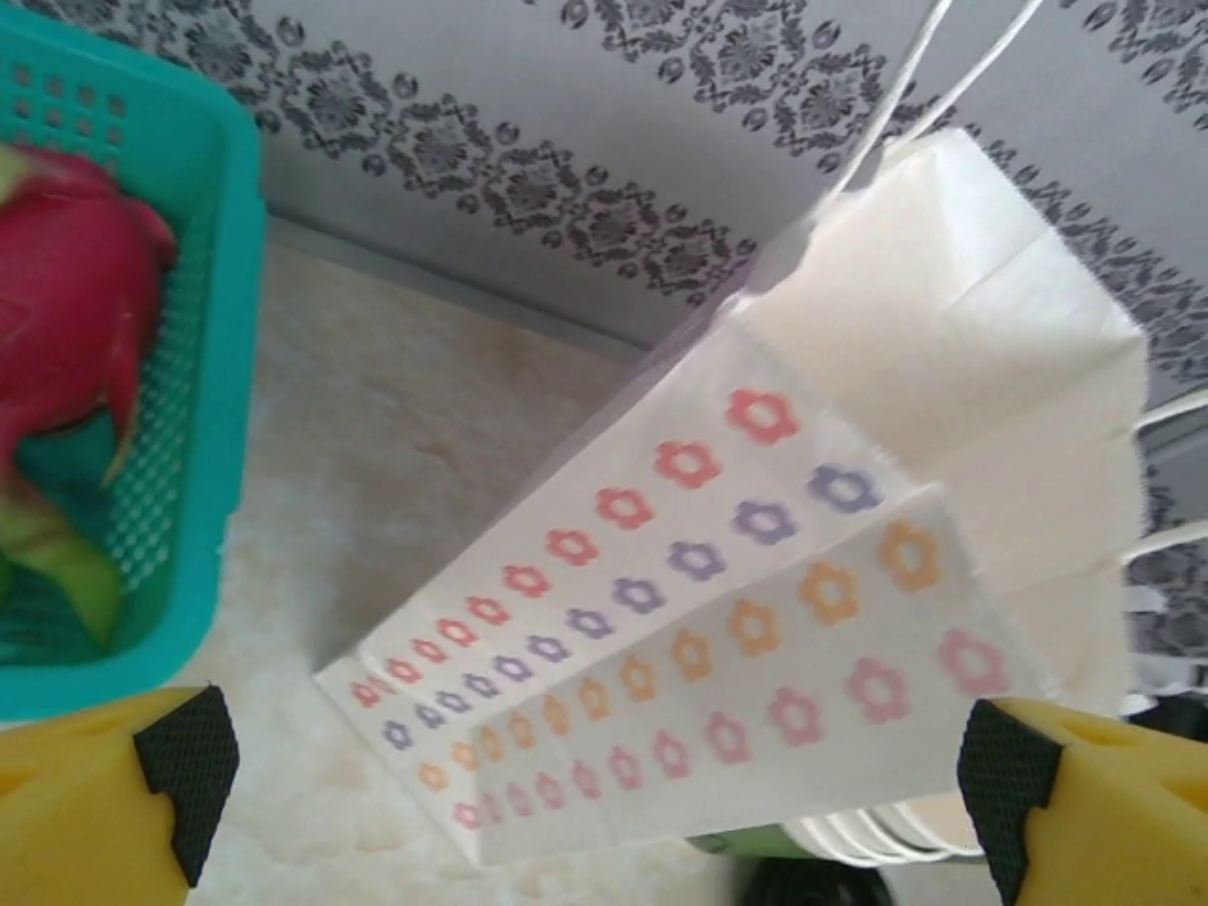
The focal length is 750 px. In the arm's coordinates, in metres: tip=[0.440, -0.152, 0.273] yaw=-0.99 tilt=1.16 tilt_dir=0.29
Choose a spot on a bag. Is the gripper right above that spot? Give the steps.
Bag: at (793, 531)
Going straight down, the gripper lands at: (217, 892)
Gap right in the image: about 0.061 m
Gap up in the image: about 0.056 m
Image right, in the arm's axes = (cos(yaw), sin(yaw)) = (cos(-0.99), sin(-0.99)) = (0.549, -0.836)
Image up, in the arm's axes = (-sin(yaw), cos(yaw)) = (0.836, 0.549)
Move = gap right * image right + gap up * image up = 0.061 * (0.549, -0.836) + 0.056 * (0.836, 0.549) = (0.080, -0.020) m
Goal = tip + move = (0.440, -0.152) + (0.080, -0.020) = (0.520, -0.172) m
Distance to move = sqrt(0.080^2 + (-0.020)^2) = 0.082 m
Lined up (within 0.02 m)? 0.082 >= 0.02, so no
